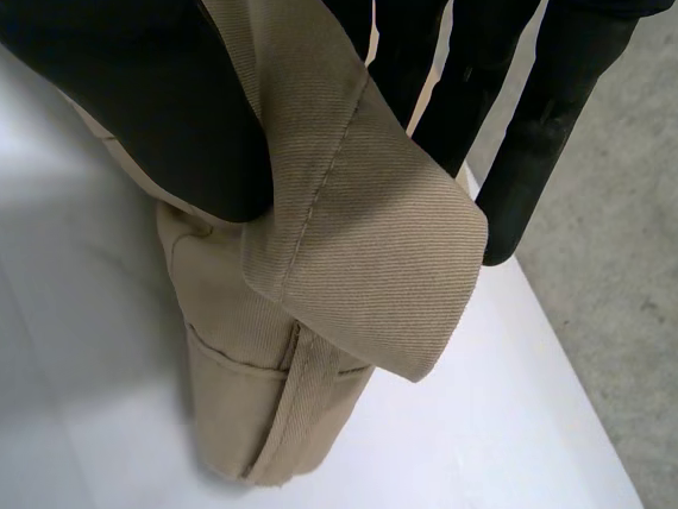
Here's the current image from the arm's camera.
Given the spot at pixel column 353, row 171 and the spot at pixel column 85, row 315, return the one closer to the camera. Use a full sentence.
Of the spot at pixel column 353, row 171 and the spot at pixel column 85, row 315, the shallower in depth is the spot at pixel column 353, row 171.

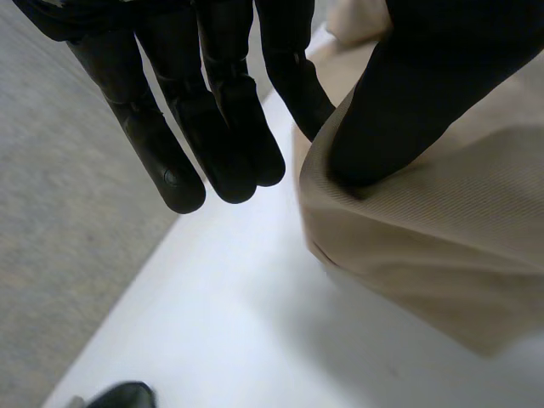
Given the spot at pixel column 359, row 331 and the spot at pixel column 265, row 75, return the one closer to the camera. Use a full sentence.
Of the spot at pixel column 359, row 331 and the spot at pixel column 265, row 75, the shallower in depth is the spot at pixel column 359, row 331.

